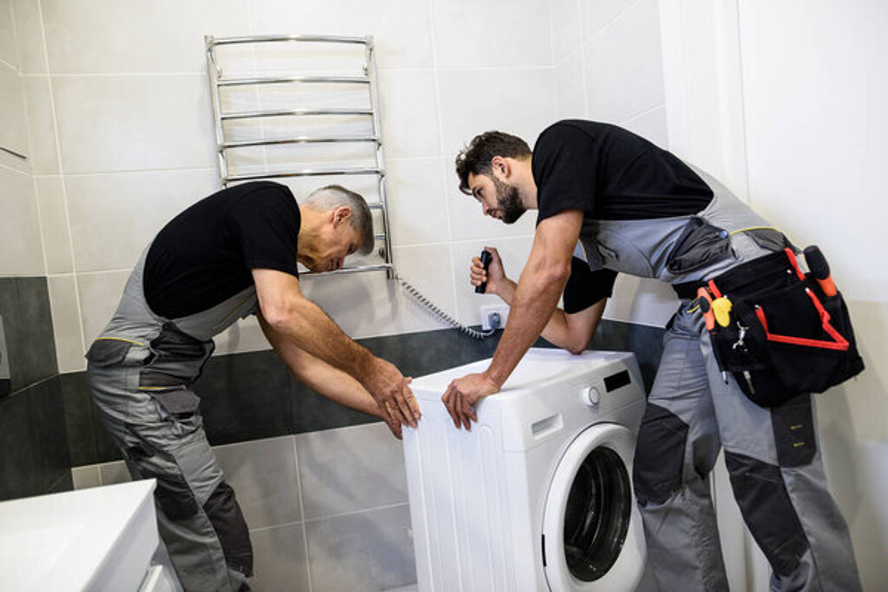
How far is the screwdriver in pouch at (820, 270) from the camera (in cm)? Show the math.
Edges: (810, 245), (828, 296)
True size ≈ 11.4 cm
Size in the image = √((828 − 810)² + (296 − 245)²) = 54 px
Focal length ≈ 580 px
Distance = focal length × true size / size in the image = 580 × 11.4 / 54 = 122.4 cm
